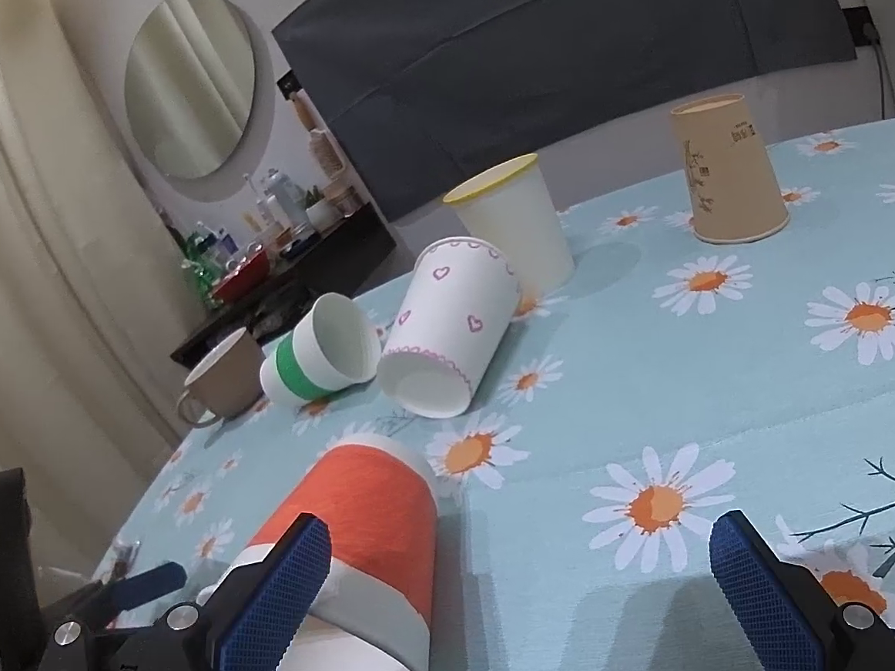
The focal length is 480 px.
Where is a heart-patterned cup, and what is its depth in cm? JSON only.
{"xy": [461, 297], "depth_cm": 25.3}
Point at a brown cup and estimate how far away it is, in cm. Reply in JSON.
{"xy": [731, 179], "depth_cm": 24.7}
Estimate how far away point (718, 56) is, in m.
0.704
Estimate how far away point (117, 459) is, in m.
0.914
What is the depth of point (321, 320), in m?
0.336
